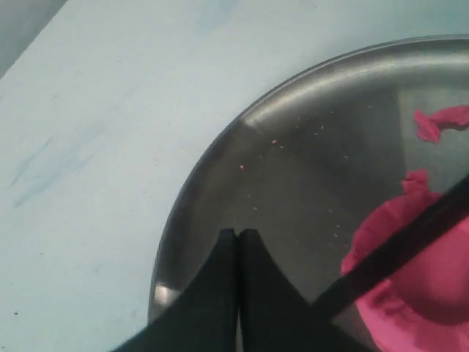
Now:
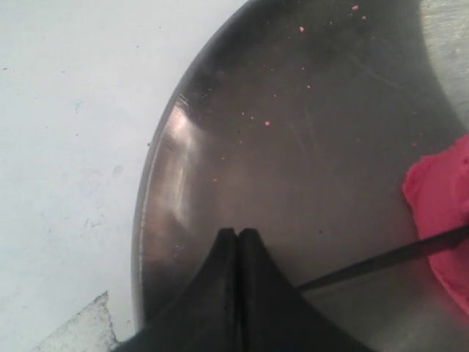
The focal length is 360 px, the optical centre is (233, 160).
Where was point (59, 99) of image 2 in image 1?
[85, 264]
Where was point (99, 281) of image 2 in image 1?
out of view
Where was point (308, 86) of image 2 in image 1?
[255, 208]
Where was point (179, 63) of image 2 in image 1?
[165, 212]
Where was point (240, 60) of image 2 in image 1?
[204, 201]
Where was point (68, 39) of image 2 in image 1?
[85, 215]
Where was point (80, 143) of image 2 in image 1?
[105, 295]
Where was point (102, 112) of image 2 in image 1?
[117, 266]
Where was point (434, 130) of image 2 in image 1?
[346, 219]
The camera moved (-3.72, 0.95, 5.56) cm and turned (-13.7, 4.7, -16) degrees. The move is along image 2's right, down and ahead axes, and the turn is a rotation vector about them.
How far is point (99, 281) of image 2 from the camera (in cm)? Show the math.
In image 1: out of view, so can't triangulate
Estimated depth ≈ 13.5 cm
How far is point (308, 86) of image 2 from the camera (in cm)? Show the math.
In image 1: (255, 208)
Lens distortion: small
Without the rotation = (255, 208) rotated by (13.7, -4.7, 16) degrees = (224, 123)
Disparity in x = 224 - 308 = -84 px
Pixels from centre = 224 - 233 = -9 px
Depth = (focal length × move right - pixels from centre × move ahead) / disparity = (360 × (-3.72) - (-9) × 5.56) / (-84) = (-1339.2 - (-50.04)) / (-84) = -1289.16 / (-84) = 15.3 cm
